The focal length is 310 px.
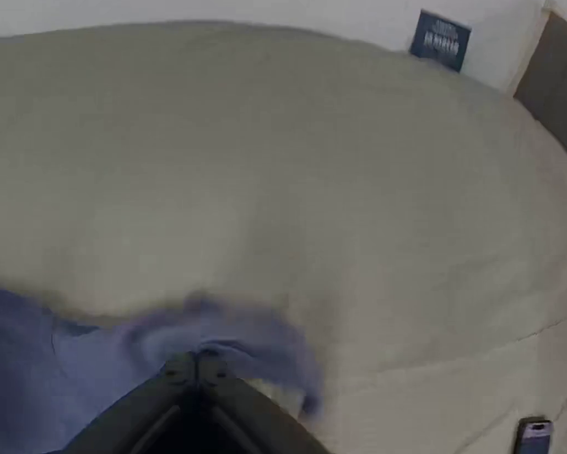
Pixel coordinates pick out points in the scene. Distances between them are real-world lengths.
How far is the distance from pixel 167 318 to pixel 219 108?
1.082 ft

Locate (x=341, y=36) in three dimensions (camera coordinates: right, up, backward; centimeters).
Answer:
(19.3, 52.4, -77.9)

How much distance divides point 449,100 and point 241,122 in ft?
1.61

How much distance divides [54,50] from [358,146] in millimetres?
752

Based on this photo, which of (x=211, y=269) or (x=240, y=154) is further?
(x=240, y=154)

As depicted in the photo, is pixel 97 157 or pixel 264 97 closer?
pixel 97 157

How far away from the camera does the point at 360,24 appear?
75.4 centimetres

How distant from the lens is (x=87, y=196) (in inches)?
12.60

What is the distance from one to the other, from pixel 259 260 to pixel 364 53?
63.1 cm

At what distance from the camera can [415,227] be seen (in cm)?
37.9

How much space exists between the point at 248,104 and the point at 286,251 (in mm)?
268

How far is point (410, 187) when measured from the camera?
419mm

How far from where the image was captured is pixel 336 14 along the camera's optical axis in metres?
0.73

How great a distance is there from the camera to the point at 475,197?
0.43 meters

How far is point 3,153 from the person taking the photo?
13.13 inches

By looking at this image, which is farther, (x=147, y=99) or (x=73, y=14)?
(x=73, y=14)

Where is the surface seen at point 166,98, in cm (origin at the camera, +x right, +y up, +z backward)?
(-18.3, 21.2, -45.6)

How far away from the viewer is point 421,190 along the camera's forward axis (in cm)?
42.0

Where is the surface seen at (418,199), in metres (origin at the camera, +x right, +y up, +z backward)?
(0.186, 0.035, -0.409)

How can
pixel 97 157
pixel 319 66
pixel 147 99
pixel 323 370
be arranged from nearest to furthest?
pixel 323 370 < pixel 97 157 < pixel 147 99 < pixel 319 66

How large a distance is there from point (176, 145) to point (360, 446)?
15.99 inches

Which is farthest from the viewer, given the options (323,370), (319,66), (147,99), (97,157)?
(319,66)

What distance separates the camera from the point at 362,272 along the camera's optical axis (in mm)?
331
